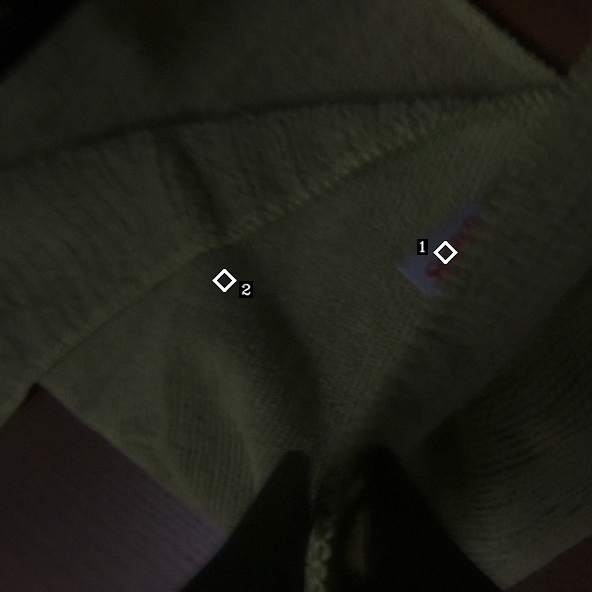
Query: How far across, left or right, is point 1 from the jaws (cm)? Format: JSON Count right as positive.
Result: {"right_cm": 2.7}
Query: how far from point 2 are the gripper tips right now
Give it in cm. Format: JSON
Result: {"estimate_cm": 7.6}
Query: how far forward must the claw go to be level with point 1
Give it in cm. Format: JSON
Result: {"estimate_cm": 5.2}
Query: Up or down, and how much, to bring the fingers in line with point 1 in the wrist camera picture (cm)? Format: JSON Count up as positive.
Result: {"up_cm": 2.6}
